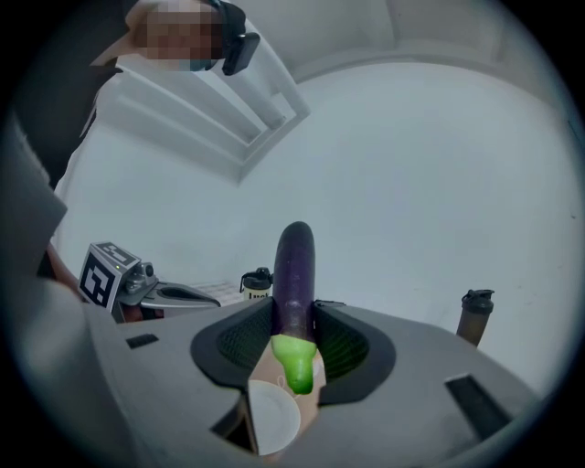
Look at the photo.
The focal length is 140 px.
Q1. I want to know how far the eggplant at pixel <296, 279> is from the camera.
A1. 11.0 cm

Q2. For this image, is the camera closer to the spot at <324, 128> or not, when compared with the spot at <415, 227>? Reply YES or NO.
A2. NO

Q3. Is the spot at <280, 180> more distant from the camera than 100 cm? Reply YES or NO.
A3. NO

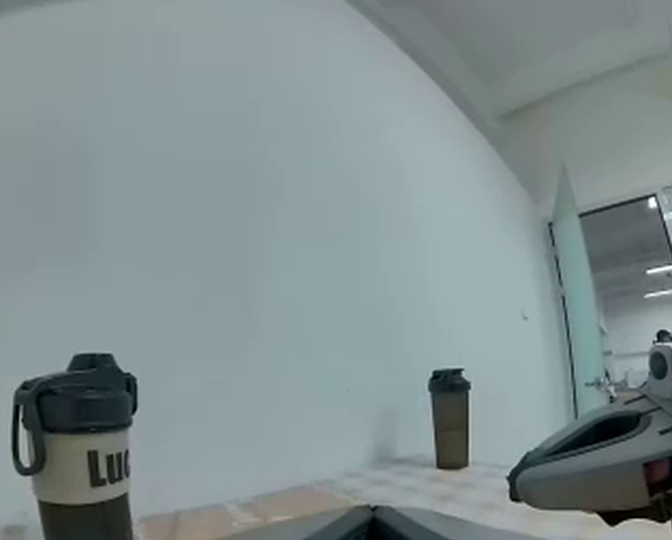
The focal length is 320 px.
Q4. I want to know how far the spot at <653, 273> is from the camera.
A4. 191.9 cm

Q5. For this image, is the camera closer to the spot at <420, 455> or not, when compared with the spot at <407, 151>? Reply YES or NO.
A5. YES

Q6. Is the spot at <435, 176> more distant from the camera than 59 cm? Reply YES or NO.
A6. YES

